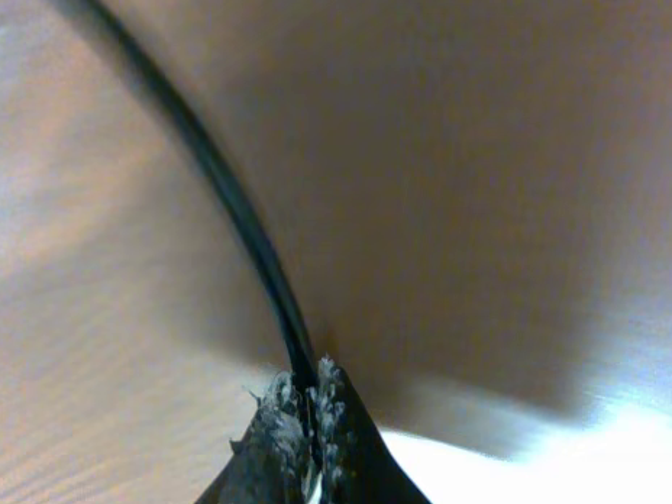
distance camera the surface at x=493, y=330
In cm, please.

8.8 centimeters

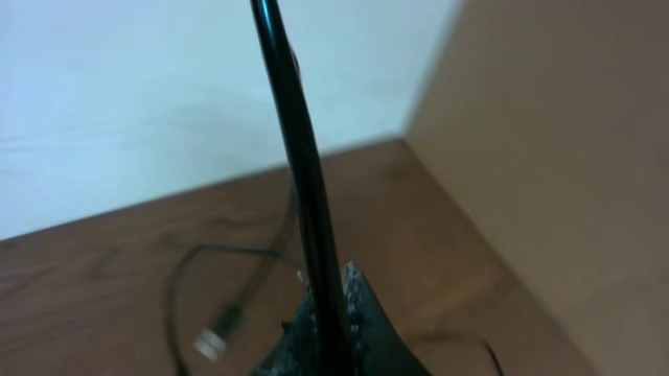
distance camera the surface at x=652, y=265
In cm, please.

36.9 centimeters

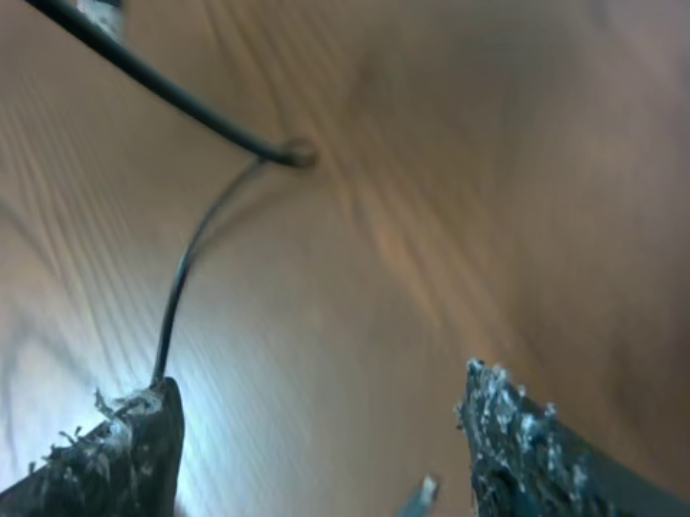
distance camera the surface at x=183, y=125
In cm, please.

32.5 centimeters

